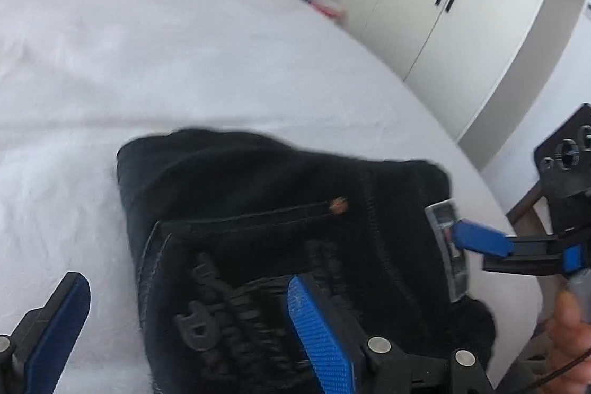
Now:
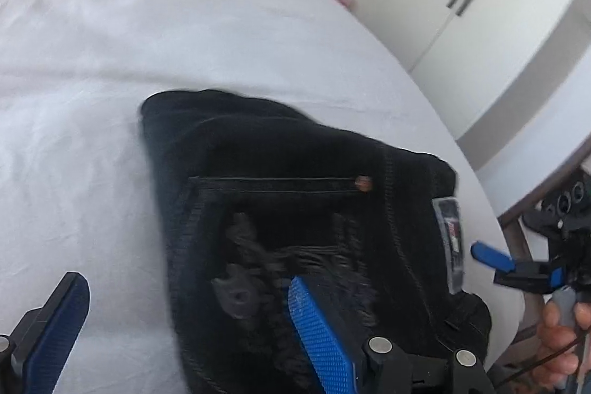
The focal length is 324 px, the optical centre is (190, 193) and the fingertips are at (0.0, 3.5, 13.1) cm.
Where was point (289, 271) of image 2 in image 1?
[257, 302]
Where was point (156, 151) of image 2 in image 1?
[126, 198]
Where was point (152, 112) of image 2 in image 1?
[125, 160]
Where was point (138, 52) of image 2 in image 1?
[120, 96]
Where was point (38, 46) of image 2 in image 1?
[26, 99]
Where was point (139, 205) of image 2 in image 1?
[120, 245]
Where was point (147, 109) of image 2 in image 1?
[121, 157]
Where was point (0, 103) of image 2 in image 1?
out of view
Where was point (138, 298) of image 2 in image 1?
[121, 333]
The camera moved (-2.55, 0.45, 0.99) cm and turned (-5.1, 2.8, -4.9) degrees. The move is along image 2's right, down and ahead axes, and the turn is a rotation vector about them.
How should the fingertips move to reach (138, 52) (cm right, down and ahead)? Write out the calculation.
Same point in image 1: (120, 96)
Lens distortion: small
Without the rotation = (120, 96) rotated by (5.1, -2.8, 4.9) degrees = (111, 56)
Disparity in x = 111 − 138 = -27 px
Pixels from centre = 111 − 190 = -79 px
Depth = (focal length × move right − pixels from centre × move ahead) ÷ disparity = (324 × (-2.55) − (-79) × 0.99) ÷ (-27) = (-826.2 − (-78.21)) ÷ (-27) = -747.99 ÷ (-27) = 27.7 cm
Right of the camera ≈ -4.8 cm
Down from the camera ≈ -13.1 cm
From the fingertips = (right, down, depth) − fingertips = (-4.8, -13.1, 27.7) − (0.0, 3.5, 13.1) = (-4.8, -16.6, 14.6) cm
Is that point where the fingertips would close? no
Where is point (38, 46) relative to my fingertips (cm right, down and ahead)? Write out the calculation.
Same point in image 1: (26, 99)
Lens distortion: too large to triangulate
Estimated depth ≈ 24.3 cm
Right of the camera ≈ -13.4 cm
Down from the camera ≈ -13.0 cm
From the fingertips = (right, down, depth) − fingertips = (-13.4, -13.0, 24.3) − (0.0, 3.5, 13.1) = (-13.4, -16.5, 11.2) cm
Is that point where the fingertips would close? no
